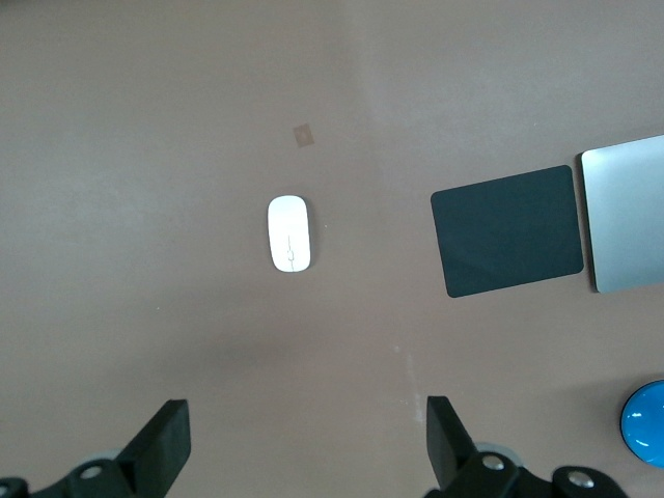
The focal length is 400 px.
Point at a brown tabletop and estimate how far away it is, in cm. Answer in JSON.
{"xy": [136, 136], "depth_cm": 59.1}
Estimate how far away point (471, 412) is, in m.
0.637
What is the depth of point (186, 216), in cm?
60.6
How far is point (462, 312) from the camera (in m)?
0.616
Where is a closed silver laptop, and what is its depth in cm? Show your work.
Location: (625, 213)
Endpoints: (621, 144), (637, 286)
Size in pixels = sqrt((637 - 621)**2 + (286 - 144)**2) = 143 px
True size ~ 21.3 cm
Depth = focal length * true size / size in pixels = 400 * 21.3 / 143 = 59.6 cm
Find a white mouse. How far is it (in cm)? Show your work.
Location: (288, 233)
Endpoints: (286, 195), (291, 271)
Size in pixels = sqrt((291 - 286)**2 + (271 - 195)**2) = 76 px
True size ~ 11.4 cm
Depth = focal length * true size / size in pixels = 400 * 11.4 / 76 = 60.0 cm
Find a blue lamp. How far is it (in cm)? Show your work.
Location: (645, 423)
Endpoints: (642, 387), (642, 460)
Size in pixels = 460 - 387 = 73 px
True size ~ 11.4 cm
Depth = focal length * true size / size in pixels = 400 * 11.4 / 73 = 62.5 cm
